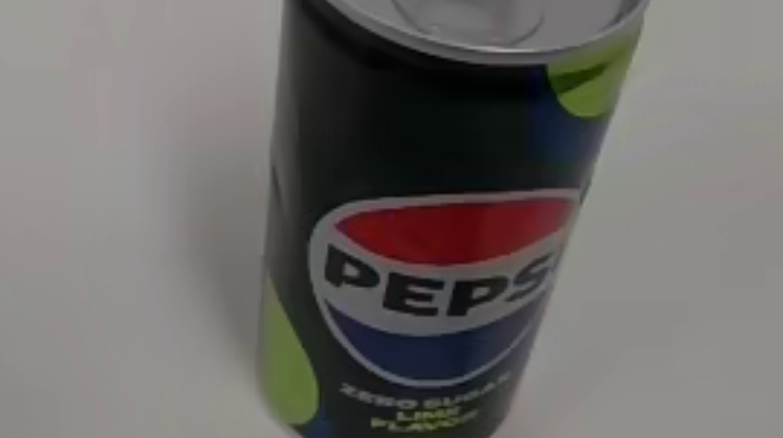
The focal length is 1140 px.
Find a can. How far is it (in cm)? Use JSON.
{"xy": [450, 73], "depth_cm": 14.3}
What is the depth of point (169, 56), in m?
0.282
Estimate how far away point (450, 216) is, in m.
0.159
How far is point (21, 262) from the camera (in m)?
0.227
